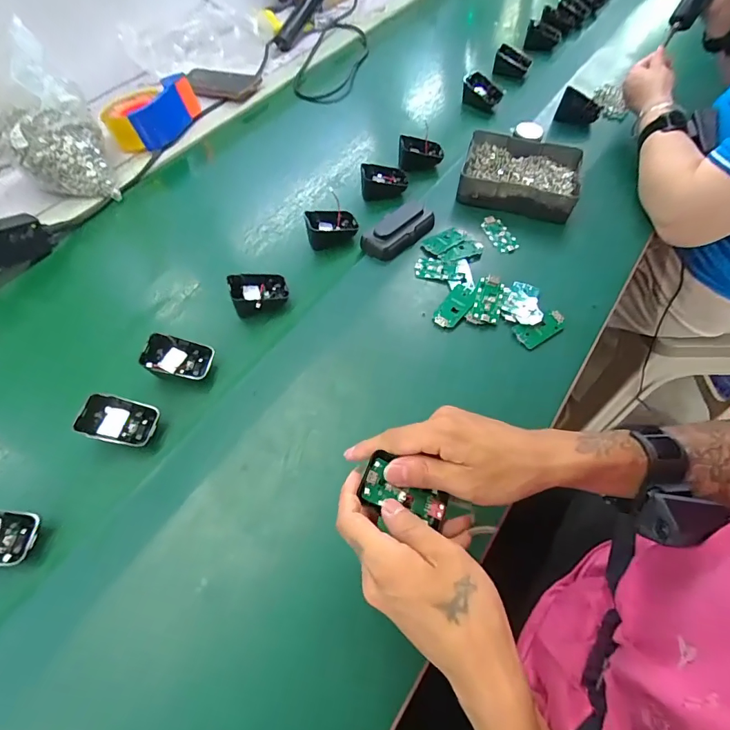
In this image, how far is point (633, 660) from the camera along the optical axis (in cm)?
32.3

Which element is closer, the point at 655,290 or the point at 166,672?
the point at 166,672

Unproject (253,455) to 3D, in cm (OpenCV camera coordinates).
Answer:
(-10.9, 8.9, 41.4)

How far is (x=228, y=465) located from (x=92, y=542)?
136 millimetres

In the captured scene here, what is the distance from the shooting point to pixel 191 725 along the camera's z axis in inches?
12.74

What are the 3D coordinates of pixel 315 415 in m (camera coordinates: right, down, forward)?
(-0.051, 0.053, 0.437)

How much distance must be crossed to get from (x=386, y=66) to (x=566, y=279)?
721mm

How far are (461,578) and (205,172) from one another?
2.578ft

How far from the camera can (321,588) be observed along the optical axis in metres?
0.371

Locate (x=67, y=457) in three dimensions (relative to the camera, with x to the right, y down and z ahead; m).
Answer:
(-0.310, 0.096, 0.440)

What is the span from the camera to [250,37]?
0.948 meters

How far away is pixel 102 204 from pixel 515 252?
0.611m

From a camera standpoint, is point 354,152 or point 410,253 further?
point 354,152

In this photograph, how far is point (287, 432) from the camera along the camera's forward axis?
42.5 cm

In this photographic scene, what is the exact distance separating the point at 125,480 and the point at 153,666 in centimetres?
16.4

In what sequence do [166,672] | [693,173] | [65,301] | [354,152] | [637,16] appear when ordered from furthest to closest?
[637,16] > [354,152] > [65,301] > [693,173] > [166,672]

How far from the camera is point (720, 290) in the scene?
675 millimetres

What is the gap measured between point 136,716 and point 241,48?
46.77 inches

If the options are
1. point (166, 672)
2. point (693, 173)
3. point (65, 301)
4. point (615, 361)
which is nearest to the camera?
point (166, 672)

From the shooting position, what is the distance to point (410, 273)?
1.786 ft

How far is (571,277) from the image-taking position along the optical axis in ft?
1.796

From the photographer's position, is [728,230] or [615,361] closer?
[728,230]

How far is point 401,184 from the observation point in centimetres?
61.9
